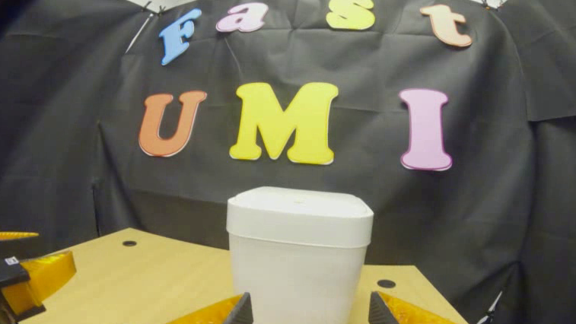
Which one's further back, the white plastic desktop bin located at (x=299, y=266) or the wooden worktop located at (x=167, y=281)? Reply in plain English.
Comparing the white plastic desktop bin located at (x=299, y=266) with the wooden worktop located at (x=167, y=281), the object at greater depth is the wooden worktop.
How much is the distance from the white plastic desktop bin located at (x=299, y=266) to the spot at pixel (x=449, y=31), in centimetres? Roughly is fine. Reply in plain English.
The distance separating the white plastic desktop bin located at (x=299, y=266) and the spot at pixel (x=449, y=31) is roughly 104 centimetres.
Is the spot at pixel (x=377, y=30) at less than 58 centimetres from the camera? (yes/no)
no
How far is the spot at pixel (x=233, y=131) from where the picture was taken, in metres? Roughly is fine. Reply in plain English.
The range from the camera to the spot at pixel (x=233, y=131) is 0.83 metres.
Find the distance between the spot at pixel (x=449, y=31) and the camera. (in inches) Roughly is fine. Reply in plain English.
The distance between the lens and the spot at pixel (x=449, y=31) is 26 inches.
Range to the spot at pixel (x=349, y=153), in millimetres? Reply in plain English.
The distance from the camera to the spot at pixel (x=349, y=153) is 746 millimetres.
